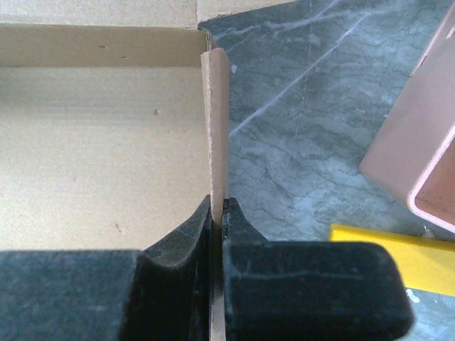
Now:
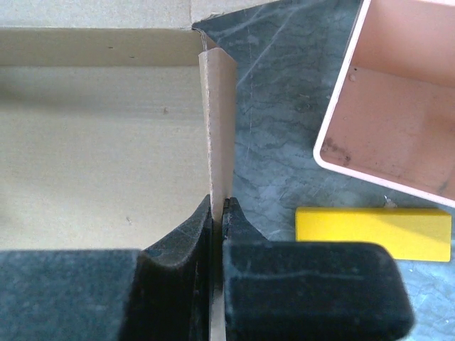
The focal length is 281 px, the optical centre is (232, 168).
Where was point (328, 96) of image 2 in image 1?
[385, 115]
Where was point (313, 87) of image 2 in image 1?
[371, 103]
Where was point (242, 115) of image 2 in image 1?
[288, 119]
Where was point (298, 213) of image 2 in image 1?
[334, 231]
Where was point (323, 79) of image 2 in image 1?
[383, 96]
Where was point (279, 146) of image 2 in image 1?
[323, 158]
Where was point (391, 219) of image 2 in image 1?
[431, 252]
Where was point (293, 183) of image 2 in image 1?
[332, 198]
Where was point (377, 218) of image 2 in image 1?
[417, 249]
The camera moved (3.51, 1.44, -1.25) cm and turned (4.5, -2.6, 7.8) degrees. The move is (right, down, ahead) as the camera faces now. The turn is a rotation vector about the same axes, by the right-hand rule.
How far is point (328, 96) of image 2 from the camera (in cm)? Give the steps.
Match in image 1: (385, 115)
Lens distortion: small
Without the rotation = (385, 115) rotated by (-4.5, 2.6, -7.8) degrees = (392, 115)
Shift in x = 392 − 328 = 64 px
Pixels from centre = 392 − 232 = 160 px
Depth = (focal length × move right − pixels from centre × move ahead) ÷ shift = (281 × 3.51 − 160 × (-1.25)) ÷ 64 = (986.31 − (-200)) ÷ 64 = 1186.31 ÷ 64 = 18.5 cm
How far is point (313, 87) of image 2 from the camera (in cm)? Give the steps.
Match in image 1: (371, 103)
Lens distortion: small
Without the rotation = (371, 103) rotated by (-4.5, 2.6, -7.8) degrees = (376, 106)
Shift in x = 376 − 313 = 63 px
Pixels from centre = 376 − 232 = 144 px
Depth = (focal length × move right − pixels from centre × move ahead) ÷ shift = (281 × 3.51 − 144 × (-1.25)) ÷ 63 = (986.31 − (-180)) ÷ 63 = 1166.31 ÷ 63 = 18.5 cm
